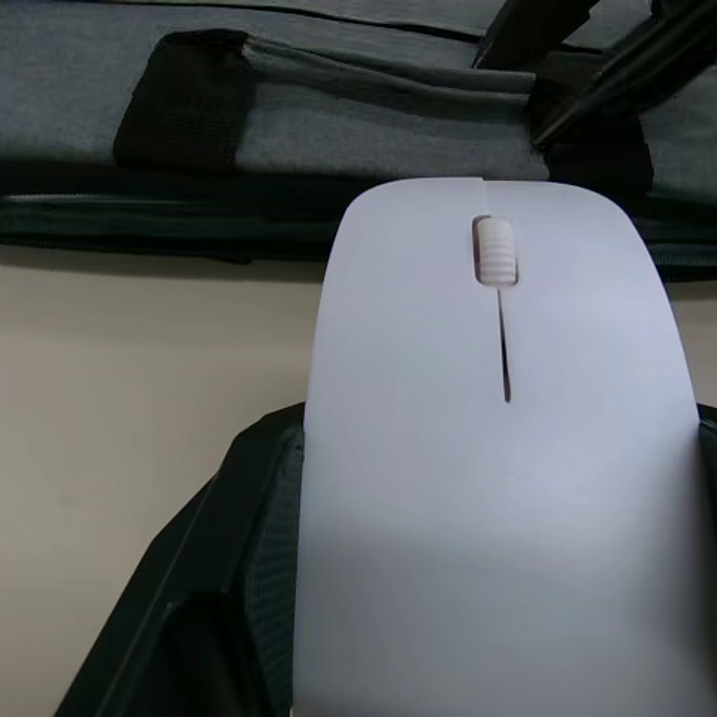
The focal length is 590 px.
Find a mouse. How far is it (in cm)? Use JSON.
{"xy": [510, 556], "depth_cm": 7.0}
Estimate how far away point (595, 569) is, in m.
0.070
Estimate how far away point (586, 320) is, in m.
0.086
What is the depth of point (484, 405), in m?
0.079
